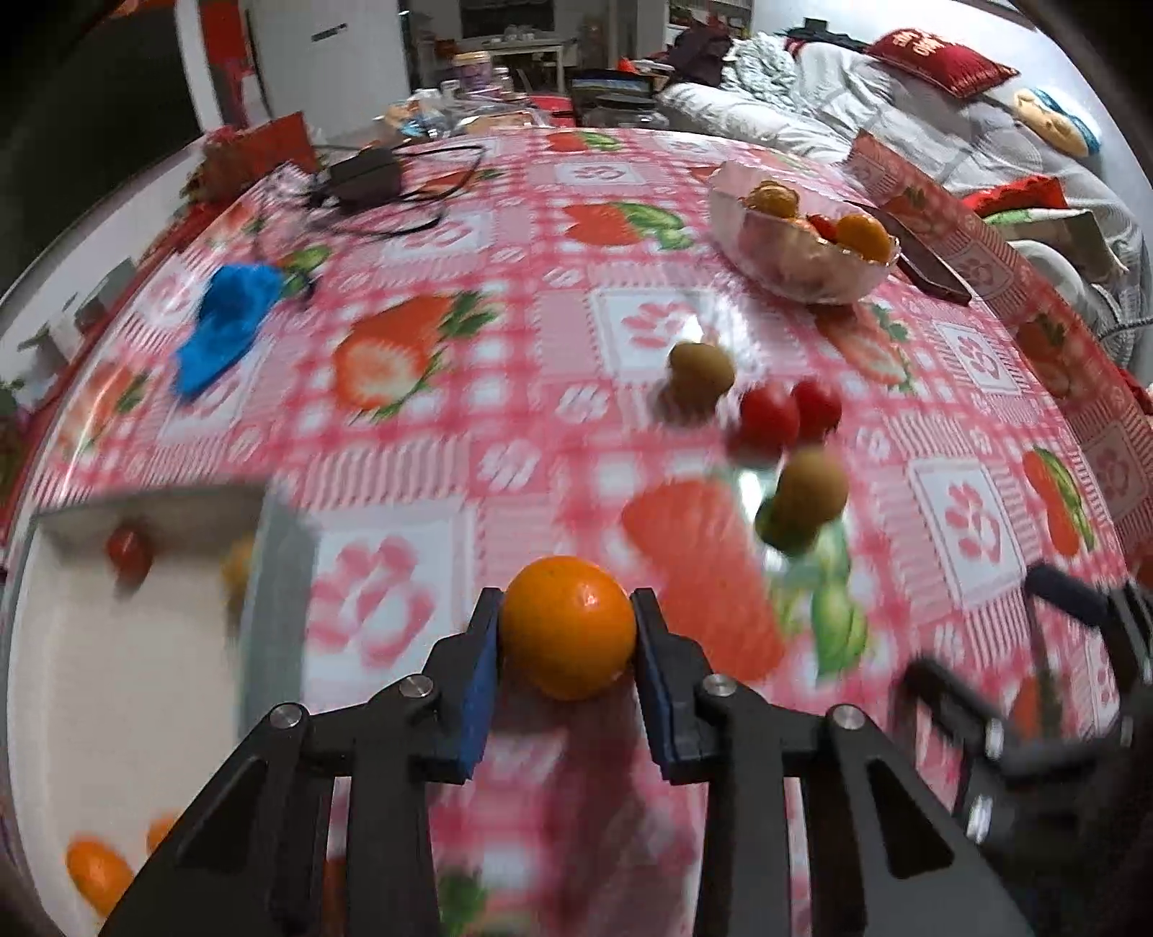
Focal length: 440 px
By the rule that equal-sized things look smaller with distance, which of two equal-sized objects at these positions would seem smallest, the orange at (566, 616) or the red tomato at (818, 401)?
the red tomato
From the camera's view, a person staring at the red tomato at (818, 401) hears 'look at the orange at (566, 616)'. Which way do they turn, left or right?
left
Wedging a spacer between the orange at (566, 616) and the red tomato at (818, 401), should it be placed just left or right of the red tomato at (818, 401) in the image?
left
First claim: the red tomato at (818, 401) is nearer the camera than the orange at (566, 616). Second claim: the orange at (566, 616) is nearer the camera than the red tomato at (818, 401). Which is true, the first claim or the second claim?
the second claim
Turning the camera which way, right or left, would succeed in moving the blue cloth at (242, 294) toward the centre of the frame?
left
